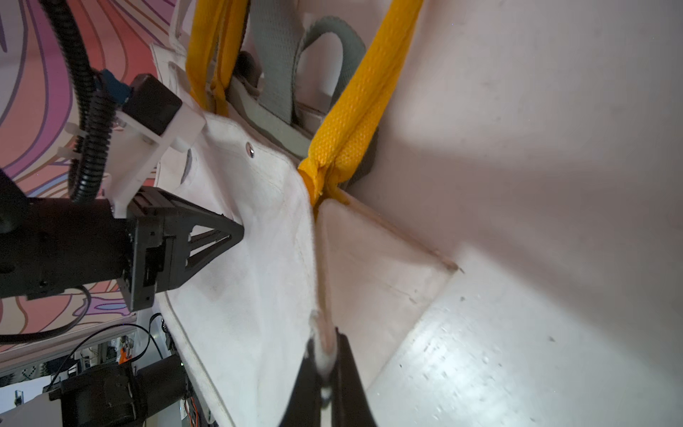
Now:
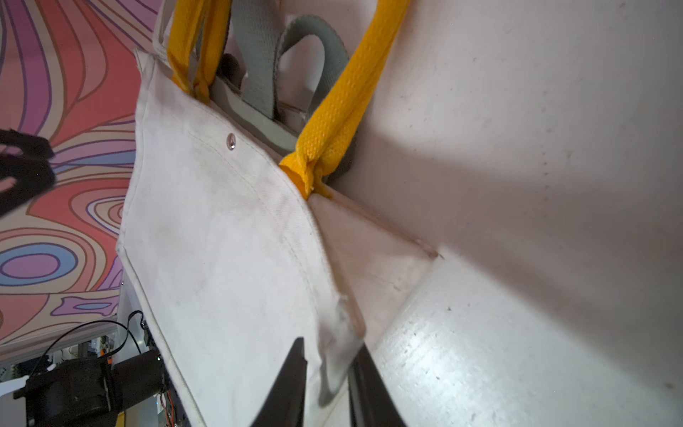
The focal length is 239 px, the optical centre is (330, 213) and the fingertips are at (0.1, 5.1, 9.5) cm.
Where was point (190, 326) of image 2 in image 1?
[213, 332]
